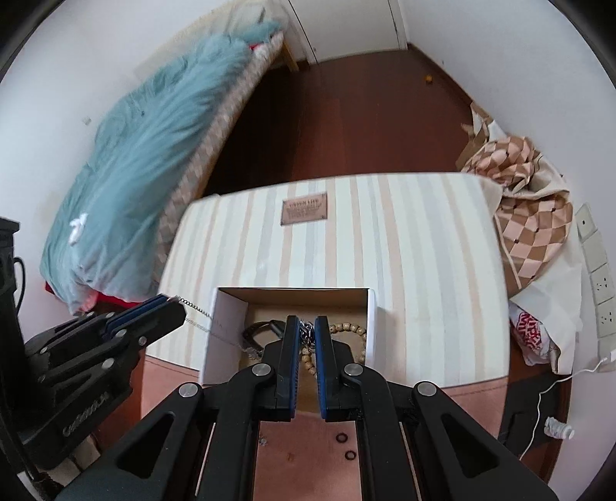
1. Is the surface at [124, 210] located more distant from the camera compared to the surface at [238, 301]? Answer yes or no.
yes
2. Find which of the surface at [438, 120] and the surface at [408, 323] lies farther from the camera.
the surface at [438, 120]
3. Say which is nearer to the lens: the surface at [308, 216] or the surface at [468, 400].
the surface at [468, 400]
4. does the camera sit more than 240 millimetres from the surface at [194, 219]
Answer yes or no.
yes
